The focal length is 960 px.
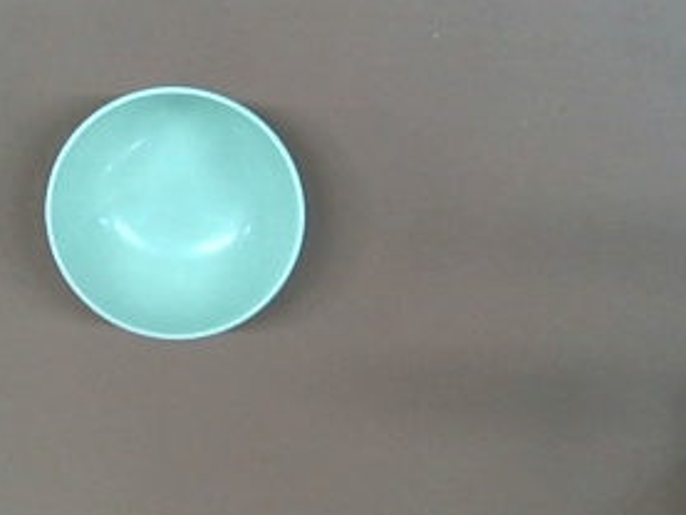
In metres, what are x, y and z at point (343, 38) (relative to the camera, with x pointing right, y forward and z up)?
(-0.001, 0.535, 0.121)

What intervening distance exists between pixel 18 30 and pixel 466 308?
0.304 m

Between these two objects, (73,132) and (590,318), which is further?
(590,318)

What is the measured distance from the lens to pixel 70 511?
0.590 meters

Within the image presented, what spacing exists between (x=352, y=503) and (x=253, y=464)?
6.9cm

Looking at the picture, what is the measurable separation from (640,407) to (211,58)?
33.6cm

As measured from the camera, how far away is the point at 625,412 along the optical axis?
61.2cm

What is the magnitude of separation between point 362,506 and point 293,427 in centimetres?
7.1

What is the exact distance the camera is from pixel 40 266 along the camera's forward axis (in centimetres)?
54.9

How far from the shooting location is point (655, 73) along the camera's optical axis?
559 mm

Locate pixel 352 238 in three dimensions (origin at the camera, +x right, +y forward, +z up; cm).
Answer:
(0.5, 56.6, 1.1)

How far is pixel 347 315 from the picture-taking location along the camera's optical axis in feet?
1.894

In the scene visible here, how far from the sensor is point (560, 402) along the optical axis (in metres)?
0.606

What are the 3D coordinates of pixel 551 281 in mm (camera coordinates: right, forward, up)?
(121, 584, -14)

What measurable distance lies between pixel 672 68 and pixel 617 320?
5.91 inches

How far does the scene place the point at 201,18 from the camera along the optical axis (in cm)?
52.3

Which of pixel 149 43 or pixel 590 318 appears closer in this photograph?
pixel 149 43

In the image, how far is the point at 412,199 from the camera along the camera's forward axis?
563mm

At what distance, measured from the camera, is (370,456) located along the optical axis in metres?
0.602

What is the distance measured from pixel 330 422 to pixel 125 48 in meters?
0.255

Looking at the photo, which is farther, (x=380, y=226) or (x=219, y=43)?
(x=380, y=226)
